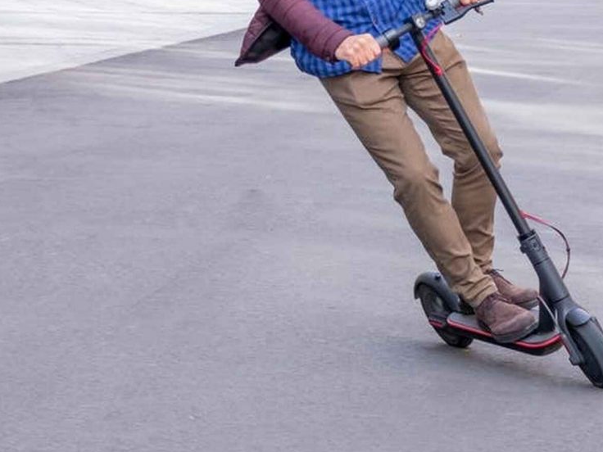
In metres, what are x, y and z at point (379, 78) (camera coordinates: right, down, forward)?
(0.24, -0.45, 5.73)

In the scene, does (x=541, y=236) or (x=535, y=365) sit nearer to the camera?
(x=535, y=365)

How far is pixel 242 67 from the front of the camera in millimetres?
14812

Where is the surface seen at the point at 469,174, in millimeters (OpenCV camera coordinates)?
(523, -160, 5915)

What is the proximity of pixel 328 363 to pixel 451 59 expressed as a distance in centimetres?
104

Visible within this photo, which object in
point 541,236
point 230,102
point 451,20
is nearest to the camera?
point 451,20

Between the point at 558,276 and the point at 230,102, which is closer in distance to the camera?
the point at 558,276

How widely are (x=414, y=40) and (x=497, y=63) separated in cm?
995

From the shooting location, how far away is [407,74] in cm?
580

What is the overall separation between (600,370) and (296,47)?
4.34 ft

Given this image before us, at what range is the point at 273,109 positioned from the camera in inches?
491

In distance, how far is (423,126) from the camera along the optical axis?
1155 centimetres

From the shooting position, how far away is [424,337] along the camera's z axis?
638 centimetres

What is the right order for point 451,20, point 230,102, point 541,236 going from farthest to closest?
point 230,102 > point 541,236 > point 451,20

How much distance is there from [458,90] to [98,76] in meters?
8.96

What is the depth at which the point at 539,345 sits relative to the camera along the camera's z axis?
5.75 meters

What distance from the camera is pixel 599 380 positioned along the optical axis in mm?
5612

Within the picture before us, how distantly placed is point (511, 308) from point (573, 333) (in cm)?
29

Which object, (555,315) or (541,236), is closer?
(555,315)

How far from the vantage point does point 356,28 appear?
5.67m

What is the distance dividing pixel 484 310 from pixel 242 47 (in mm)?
1093

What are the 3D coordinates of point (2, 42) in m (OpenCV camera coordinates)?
(-2.70, -1.65, 17.08)

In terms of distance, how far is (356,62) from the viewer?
530 cm
